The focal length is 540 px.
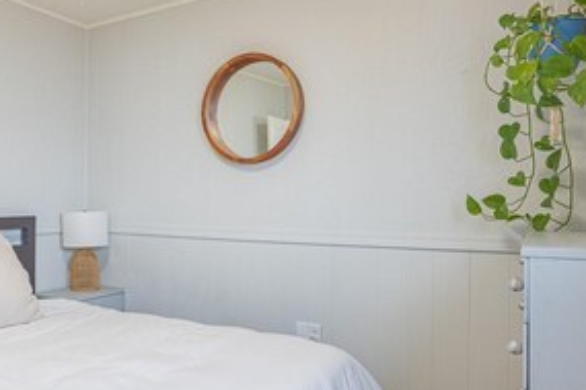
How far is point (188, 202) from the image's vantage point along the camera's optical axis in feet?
10.8

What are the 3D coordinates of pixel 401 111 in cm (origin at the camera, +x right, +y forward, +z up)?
(48, 279, 40)

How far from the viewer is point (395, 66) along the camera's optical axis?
2.81 meters

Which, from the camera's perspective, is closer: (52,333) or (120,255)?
(52,333)

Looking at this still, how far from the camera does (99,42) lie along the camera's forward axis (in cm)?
356

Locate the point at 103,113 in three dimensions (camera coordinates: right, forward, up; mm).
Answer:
(-1320, 3536, 566)

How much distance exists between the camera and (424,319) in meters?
2.74

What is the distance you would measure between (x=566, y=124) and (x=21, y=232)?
2.79m

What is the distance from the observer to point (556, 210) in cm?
252

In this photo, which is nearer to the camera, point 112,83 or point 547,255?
point 547,255

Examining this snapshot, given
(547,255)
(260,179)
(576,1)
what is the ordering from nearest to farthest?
(547,255)
(576,1)
(260,179)

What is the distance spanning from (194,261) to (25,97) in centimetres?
148

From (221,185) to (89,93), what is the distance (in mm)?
1268

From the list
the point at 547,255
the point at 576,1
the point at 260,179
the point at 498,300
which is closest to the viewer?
the point at 547,255

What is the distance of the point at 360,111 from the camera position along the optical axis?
9.41 feet

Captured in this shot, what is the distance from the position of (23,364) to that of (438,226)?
1.92 metres

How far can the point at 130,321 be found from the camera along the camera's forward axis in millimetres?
2359

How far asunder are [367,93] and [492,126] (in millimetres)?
579

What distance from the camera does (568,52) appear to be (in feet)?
6.74

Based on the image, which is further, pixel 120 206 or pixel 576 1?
pixel 120 206

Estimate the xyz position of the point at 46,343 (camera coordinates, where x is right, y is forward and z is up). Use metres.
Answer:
(-0.97, 1.94, -0.59)

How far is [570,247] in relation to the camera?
1561mm

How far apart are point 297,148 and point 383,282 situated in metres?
0.82
